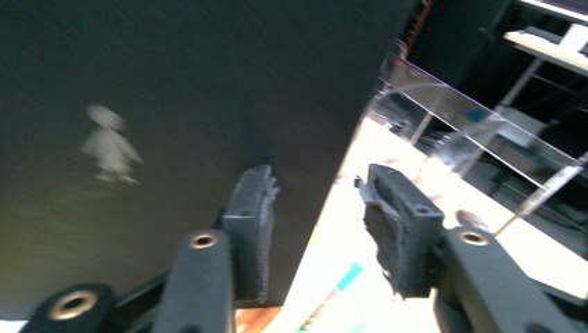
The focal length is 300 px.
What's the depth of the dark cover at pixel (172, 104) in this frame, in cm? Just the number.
10.5

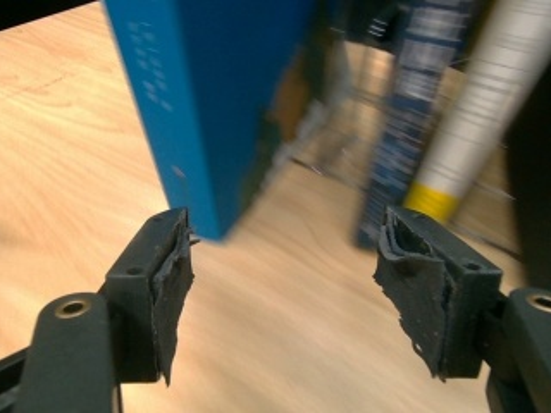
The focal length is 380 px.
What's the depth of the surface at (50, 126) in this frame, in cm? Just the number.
27.0

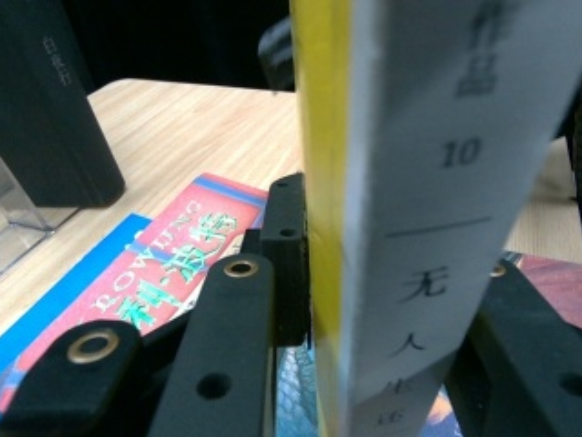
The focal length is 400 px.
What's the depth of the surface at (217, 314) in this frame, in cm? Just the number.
6.5

